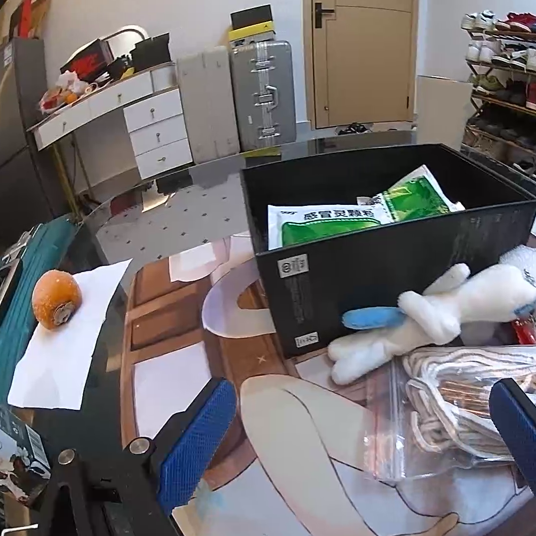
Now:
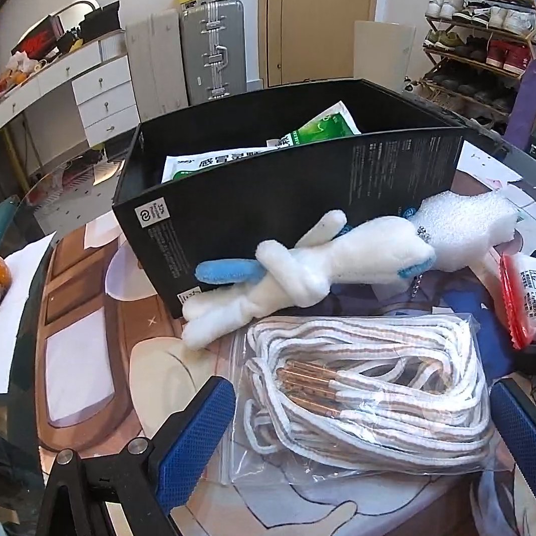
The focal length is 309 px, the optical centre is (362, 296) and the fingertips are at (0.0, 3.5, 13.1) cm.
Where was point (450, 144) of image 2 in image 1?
[527, 214]
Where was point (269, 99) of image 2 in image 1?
[360, 161]
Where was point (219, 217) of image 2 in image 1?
[351, 274]
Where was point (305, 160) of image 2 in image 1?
[427, 229]
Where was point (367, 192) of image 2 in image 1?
[465, 254]
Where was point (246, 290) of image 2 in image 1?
[386, 333]
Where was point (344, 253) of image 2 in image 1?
[472, 299]
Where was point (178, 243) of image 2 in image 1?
[309, 293]
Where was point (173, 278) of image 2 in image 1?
[296, 323]
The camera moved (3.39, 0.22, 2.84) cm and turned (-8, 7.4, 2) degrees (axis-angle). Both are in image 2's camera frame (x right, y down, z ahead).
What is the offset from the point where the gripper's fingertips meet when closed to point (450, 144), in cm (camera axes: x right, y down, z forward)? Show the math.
Match in image 1: (527, 214)
Lens distortion: too large to triangulate
Depth by eye ≈ 14.9 cm
Right of the camera ≈ 4.8 cm
Down from the camera ≈ -8.3 cm
From the fingertips = (right, down, depth) - fingertips = (4.8, -8.3, 14.9) - (0.0, 3.5, 13.1) = (4.8, -11.8, 1.8) cm
Is that point where the fingertips would close? no
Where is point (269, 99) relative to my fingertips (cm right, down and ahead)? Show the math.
Match in image 1: (360, 161)
Lens distortion: too large to triangulate
Depth by eye ≈ 18.1 cm
Right of the camera ≈ -6.7 cm
Down from the camera ≈ -14.2 cm
From the fingertips = (right, down, depth) - fingertips = (-6.7, -14.2, 18.1) - (0.0, 3.5, 13.1) = (-6.7, -17.7, 5.0) cm
Is that point where the fingertips would close? no
